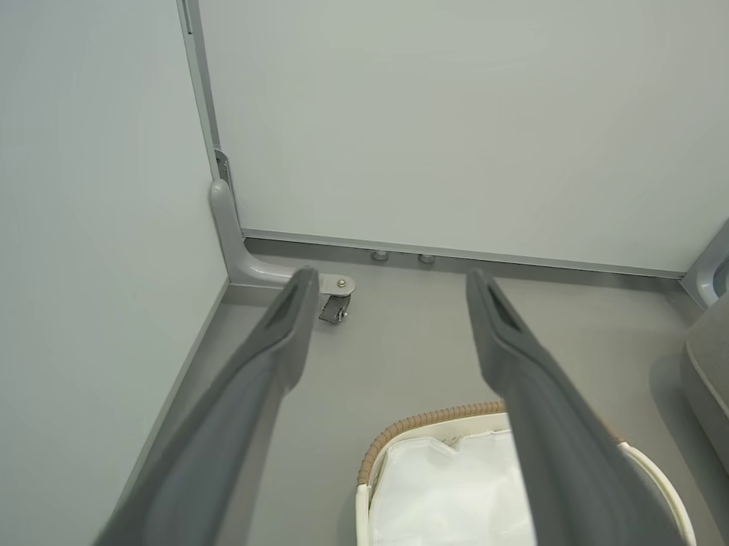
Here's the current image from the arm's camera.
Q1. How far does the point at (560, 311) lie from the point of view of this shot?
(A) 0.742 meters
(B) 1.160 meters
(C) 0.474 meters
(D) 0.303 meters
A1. (A)

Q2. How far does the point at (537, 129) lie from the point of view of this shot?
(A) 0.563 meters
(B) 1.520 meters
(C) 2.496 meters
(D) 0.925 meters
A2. (A)

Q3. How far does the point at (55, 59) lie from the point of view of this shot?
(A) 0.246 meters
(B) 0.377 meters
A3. (A)

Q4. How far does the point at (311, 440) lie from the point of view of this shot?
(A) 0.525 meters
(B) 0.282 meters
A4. (A)

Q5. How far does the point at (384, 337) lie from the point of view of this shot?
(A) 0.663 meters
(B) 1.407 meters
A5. (A)

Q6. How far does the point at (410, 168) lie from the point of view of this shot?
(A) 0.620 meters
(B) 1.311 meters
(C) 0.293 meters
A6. (A)

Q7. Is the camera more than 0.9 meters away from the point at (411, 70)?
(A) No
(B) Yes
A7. (A)

